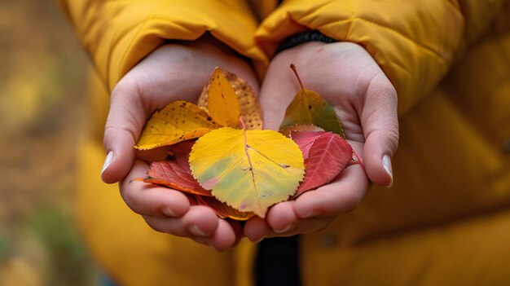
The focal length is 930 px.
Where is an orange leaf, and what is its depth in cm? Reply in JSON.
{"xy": [175, 125], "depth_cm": 64.1}
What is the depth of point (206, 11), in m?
0.684
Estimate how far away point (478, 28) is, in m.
0.686
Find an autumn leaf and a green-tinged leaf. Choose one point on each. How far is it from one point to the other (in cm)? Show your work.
Autumn leaf: at (248, 167), depth ≈ 60.3 cm
Green-tinged leaf: at (311, 111), depth ≈ 63.8 cm
Gap in the image plane ≈ 5.7 cm
Depth gap = 63.8 − 60.3 = 3.5 cm
Distance = √(gap in the image plane² + depth gap²) = √(5.7² + 3.5²) = 6.7 cm
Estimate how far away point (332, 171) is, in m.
0.588
